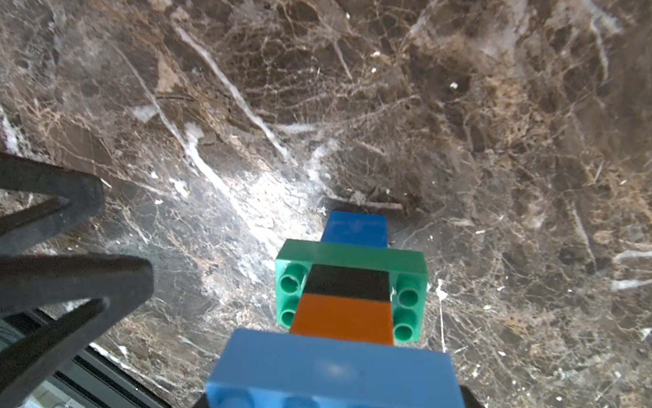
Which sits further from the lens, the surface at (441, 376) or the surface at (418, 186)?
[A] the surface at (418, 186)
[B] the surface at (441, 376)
[A] the surface at (418, 186)
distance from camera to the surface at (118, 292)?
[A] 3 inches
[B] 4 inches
[B] 4 inches
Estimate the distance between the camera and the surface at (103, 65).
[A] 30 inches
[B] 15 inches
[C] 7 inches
[C] 7 inches
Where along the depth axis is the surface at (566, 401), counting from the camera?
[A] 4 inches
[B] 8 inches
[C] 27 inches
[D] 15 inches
[B] 8 inches
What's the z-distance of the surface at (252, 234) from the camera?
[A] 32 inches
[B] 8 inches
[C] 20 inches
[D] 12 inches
[B] 8 inches
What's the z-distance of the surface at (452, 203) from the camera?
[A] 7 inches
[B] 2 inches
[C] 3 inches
[A] 7 inches
